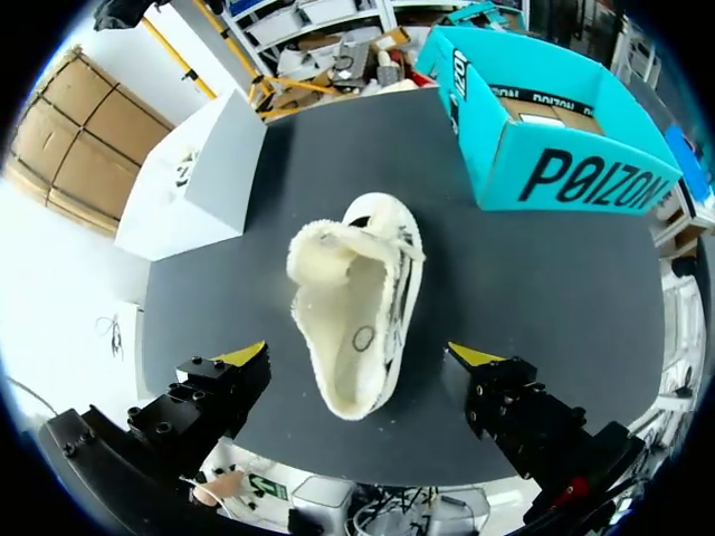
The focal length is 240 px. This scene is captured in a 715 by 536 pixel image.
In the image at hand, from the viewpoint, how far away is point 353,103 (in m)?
0.409

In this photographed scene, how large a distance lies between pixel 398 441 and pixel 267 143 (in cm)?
58.4

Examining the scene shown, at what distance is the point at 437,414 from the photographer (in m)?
0.226

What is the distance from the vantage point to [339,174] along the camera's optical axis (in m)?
0.358

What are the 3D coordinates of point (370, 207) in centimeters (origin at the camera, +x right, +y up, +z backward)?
(1.2, 6.4, -25.3)

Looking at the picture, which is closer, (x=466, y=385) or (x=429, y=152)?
(x=466, y=385)

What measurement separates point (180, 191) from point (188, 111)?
138.0 centimetres

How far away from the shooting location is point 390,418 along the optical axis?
0.239 metres

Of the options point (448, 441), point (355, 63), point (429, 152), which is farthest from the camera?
point (355, 63)

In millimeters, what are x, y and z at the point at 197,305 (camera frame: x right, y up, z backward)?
(-311, -76, -372)

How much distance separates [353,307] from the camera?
247 mm

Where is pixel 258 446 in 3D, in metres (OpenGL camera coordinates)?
(-0.158, -0.284, -0.266)

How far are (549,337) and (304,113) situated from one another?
0.607 m

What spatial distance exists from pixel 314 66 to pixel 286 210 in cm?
225.8

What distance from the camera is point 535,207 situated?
0.248m

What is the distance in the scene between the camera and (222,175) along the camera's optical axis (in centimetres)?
33.0

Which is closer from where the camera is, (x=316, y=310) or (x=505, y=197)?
(x=316, y=310)

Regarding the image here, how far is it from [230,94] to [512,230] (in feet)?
1.800

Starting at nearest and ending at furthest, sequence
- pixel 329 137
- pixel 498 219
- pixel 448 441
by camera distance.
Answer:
1. pixel 448 441
2. pixel 498 219
3. pixel 329 137

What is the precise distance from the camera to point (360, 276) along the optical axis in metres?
0.245

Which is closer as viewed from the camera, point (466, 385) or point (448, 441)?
point (466, 385)

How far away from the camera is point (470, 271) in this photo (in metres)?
0.263

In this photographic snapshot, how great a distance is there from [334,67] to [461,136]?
5.410 feet
